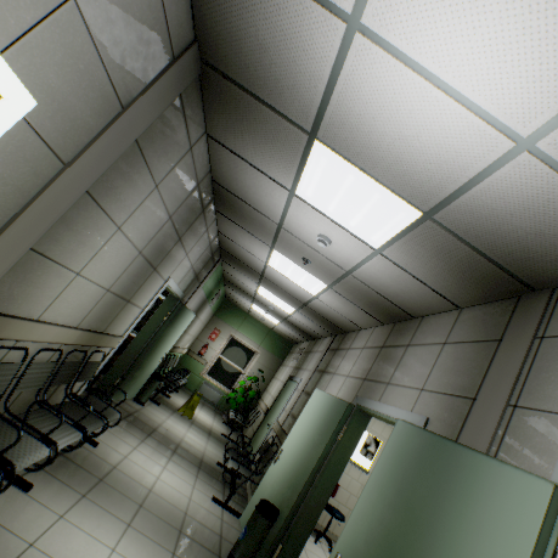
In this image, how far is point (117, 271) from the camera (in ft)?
13.2

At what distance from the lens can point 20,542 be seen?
9.64 feet

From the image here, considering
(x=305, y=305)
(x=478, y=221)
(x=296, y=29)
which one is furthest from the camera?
(x=305, y=305)

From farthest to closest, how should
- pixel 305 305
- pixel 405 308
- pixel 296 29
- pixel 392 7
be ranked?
pixel 305 305, pixel 405 308, pixel 296 29, pixel 392 7

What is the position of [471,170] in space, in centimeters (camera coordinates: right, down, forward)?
(109, -62, 207)

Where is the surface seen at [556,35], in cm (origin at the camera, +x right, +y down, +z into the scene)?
(101, -89, 127)

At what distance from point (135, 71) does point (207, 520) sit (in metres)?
5.02

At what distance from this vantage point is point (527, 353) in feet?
7.95

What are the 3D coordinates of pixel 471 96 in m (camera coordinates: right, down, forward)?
(0.90, -0.85, 1.68)

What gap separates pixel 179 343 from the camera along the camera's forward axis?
36.4 feet

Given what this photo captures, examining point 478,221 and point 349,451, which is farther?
point 349,451

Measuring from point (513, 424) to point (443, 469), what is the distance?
493 mm

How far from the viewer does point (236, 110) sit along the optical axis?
3.02 metres

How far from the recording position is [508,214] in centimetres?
218

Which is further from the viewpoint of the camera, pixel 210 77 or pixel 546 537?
pixel 210 77

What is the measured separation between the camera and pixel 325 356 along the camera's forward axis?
815 centimetres

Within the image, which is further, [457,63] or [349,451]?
[349,451]

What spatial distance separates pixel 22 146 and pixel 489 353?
126 inches

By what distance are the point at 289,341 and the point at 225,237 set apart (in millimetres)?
8099

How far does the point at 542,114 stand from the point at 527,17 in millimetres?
433

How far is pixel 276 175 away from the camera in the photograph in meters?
3.58

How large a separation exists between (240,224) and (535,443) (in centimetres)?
437

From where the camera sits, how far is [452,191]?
2.31 m
